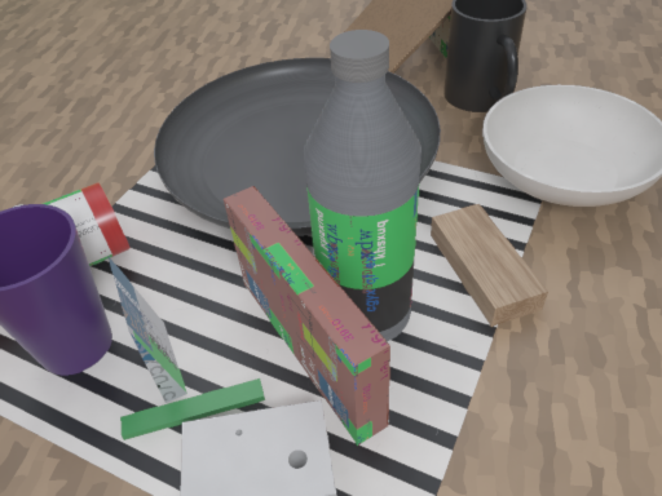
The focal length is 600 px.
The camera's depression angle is 46°.
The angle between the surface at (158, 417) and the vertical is 89°.
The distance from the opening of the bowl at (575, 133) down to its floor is 4 cm.
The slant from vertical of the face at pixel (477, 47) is 0°.
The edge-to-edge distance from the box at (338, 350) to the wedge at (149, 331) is 7 cm.
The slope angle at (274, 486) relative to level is 0°.
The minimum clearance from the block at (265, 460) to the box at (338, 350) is 1 cm.
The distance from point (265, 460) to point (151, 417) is 10 cm.
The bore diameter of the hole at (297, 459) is 1 cm.
